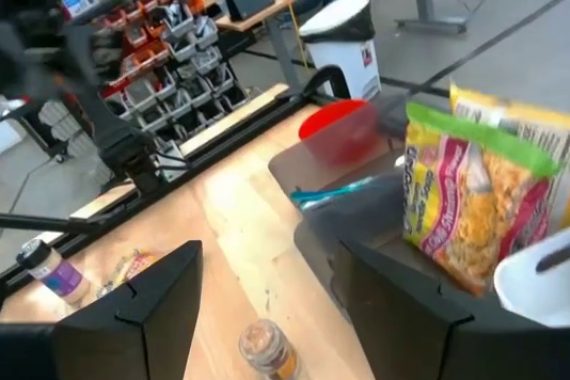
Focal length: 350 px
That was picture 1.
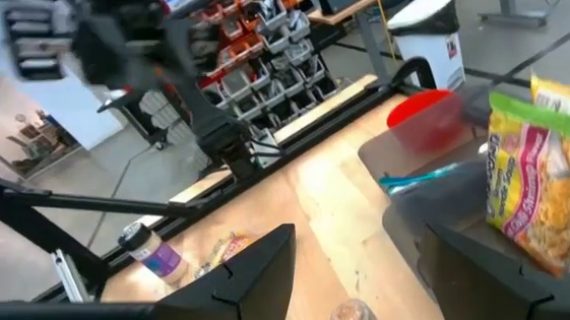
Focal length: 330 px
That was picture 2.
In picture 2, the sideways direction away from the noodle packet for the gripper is left.
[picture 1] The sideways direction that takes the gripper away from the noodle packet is left.
